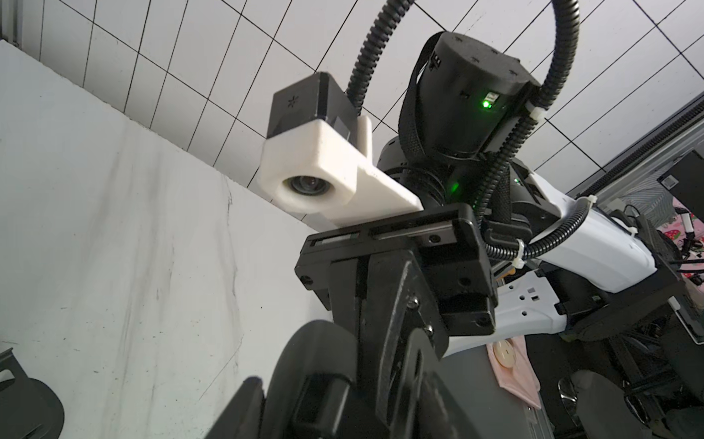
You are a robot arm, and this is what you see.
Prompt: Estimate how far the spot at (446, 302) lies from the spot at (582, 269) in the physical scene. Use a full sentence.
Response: The segment joining the spot at (582, 269) and the spot at (446, 302) has a length of 23.2 cm.

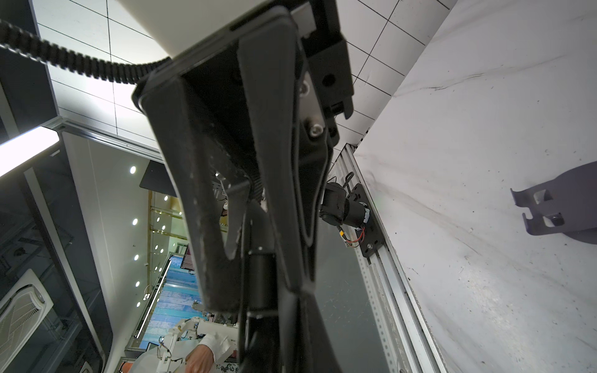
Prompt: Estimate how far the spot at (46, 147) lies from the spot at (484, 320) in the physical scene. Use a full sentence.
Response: The segment joining the spot at (484, 320) and the spot at (46, 147) has a length of 100.8 cm.

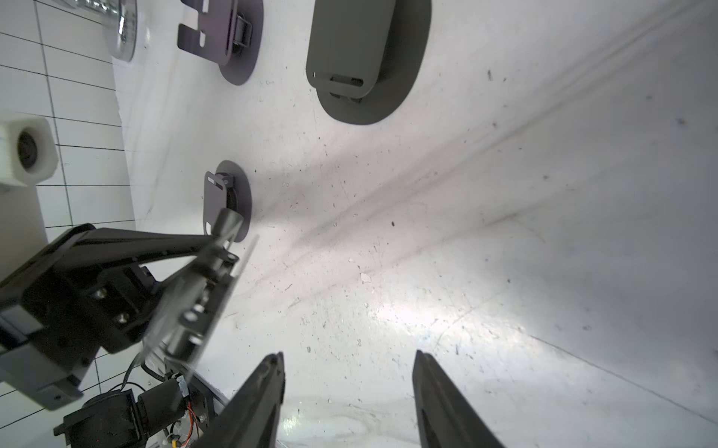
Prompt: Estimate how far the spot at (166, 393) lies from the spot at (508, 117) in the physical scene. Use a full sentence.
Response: The segment joining the spot at (508, 117) and the spot at (166, 393) has a length of 54.7 cm.

